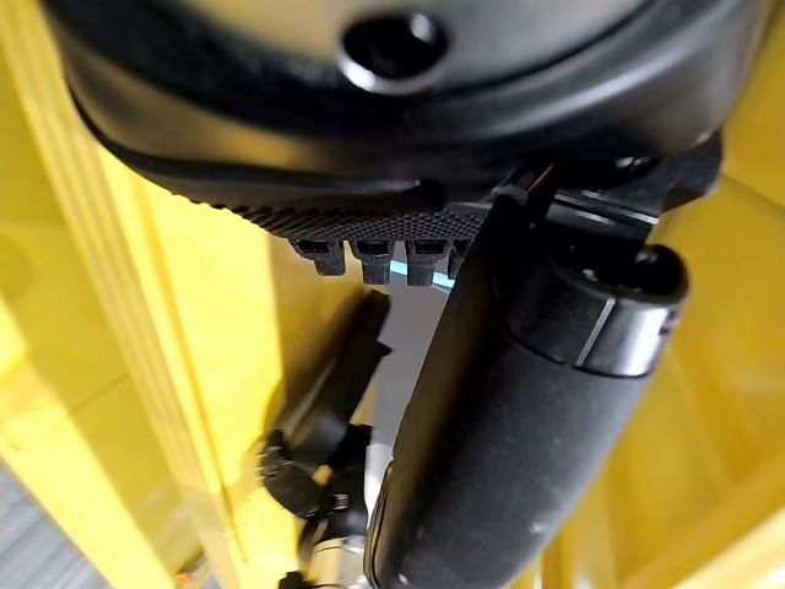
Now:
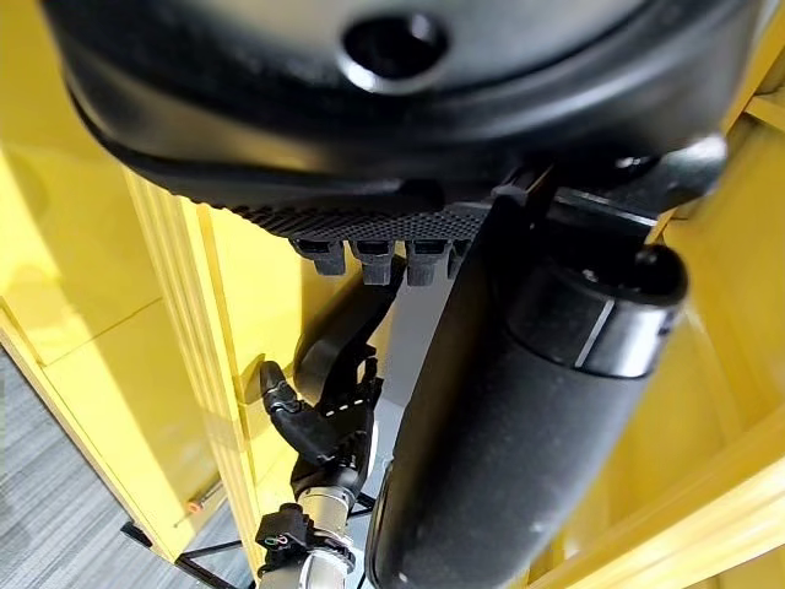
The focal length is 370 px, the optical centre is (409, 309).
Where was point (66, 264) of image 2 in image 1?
[37, 341]
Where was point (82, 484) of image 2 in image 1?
[66, 562]
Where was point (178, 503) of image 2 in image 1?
[166, 576]
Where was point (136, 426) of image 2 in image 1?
[118, 500]
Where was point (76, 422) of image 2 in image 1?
[54, 503]
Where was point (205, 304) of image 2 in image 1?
[177, 385]
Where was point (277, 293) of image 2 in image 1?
[254, 361]
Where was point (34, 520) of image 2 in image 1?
out of view
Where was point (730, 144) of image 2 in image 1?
hidden
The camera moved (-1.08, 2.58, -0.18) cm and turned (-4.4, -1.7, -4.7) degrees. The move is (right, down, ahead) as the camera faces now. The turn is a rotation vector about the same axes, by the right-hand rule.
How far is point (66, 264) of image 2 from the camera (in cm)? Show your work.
Same point in image 1: (37, 341)
Lens distortion: small
Corrected for the turn = (37, 341) rotated by (4.4, 1.7, 4.7) degrees = (58, 283)
Parallax in y = 283 - 264 = 19 px
Pixels from centre = 283 - 309 = -26 px
Depth = (focal length * move down - pixels from centre * move ahead) / parallax = (370 * 2.58 - (-26) * (-0.18)) / 19 = (954.6 - 4.68) / 19 = 949.92 / 19 = 50.0 cm
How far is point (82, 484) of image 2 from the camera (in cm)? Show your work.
Same point in image 1: (66, 562)
Lens distortion: small
Corrected for the turn = (66, 562) rotated by (4.4, 1.7, 4.7) degrees = (83, 491)
Parallax in y = 491 - 484 = 7 px, too small to triangulate
Depth by eye ~ 84.7 cm
